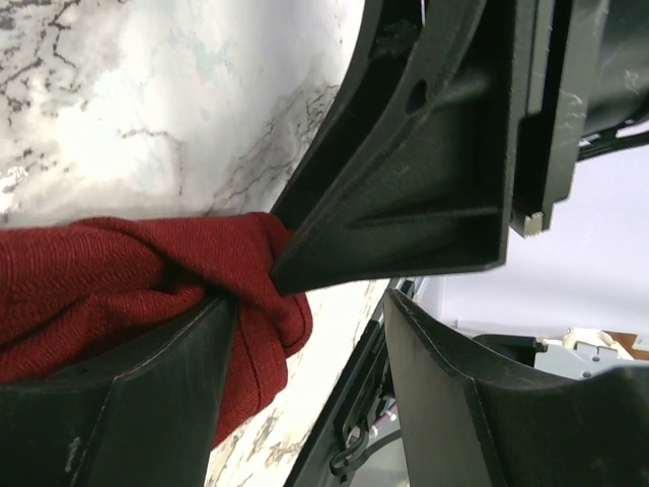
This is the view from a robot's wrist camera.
If I drew a straight line from the point at (386, 132) to the cloth at (111, 273), how long would it be?
0.084 m.
Say whether the point at (119, 55) is located less than 0.2 m from the camera that shot this.
Yes.
In this picture, how far from the camera is the cloth at (111, 273)?
0.101 m.
The point at (111, 252) is how far from the point at (381, 411)?
0.369 m.
I want to know how far the point at (120, 445) is from the camera.
0.066 m.
